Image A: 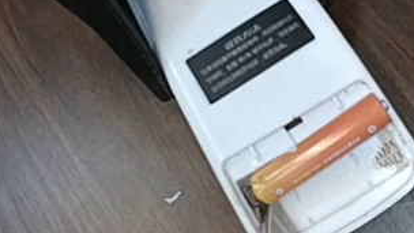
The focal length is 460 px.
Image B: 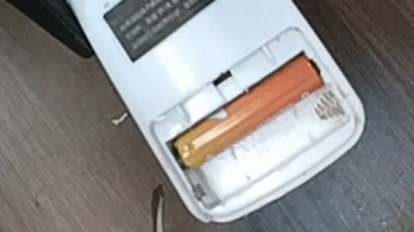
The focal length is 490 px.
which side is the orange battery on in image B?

right

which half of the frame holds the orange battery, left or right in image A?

right

